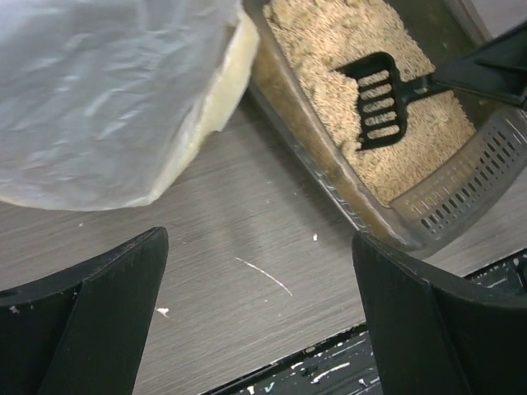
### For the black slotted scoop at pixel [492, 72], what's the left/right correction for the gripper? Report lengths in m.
right: 0.197 m

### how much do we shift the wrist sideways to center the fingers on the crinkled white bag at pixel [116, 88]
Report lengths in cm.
left: 5.9 cm

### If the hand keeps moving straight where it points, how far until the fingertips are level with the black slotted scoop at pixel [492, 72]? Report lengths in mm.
175 mm

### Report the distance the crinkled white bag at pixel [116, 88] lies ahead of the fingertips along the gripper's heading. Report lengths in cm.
3.9 cm

